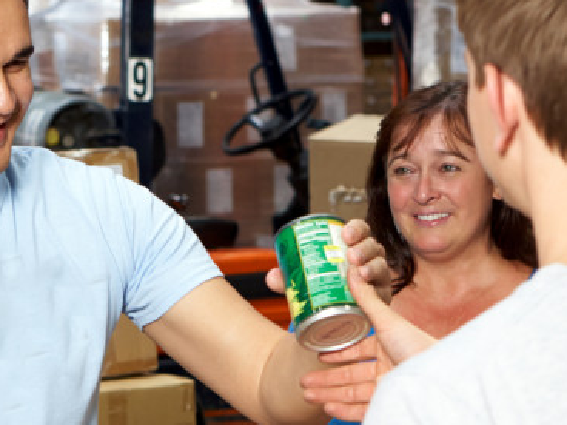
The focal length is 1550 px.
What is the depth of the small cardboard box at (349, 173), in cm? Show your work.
Opposite edges: (362, 114), (345, 219)
Actual size: about 28.6 cm
Size in the image = sqrt((362 - 345)^2 + (219 - 114)^2) = 106 px
Distance from the camera = focal length * actual size / size in the image = 1550 * 28.6 / 106 = 418.2 cm
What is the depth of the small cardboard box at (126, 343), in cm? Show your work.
Opposite edges: (123, 315), (123, 377)
Actual size: about 15.8 cm
Size in the image = 377 - 315 = 62 px
Distance from the camera = focal length * actual size / size in the image = 1550 * 15.8 / 62 = 395.0 cm
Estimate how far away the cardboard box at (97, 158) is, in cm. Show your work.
Opposite edges: (57, 152), (139, 180)
Actual size: about 22.1 cm
Size in the image = sqrt((139 - 57)^2 + (180 - 152)^2) = 87 px
Distance from the camera = focal length * actual size / size in the image = 1550 * 22.1 / 87 = 393.7 cm
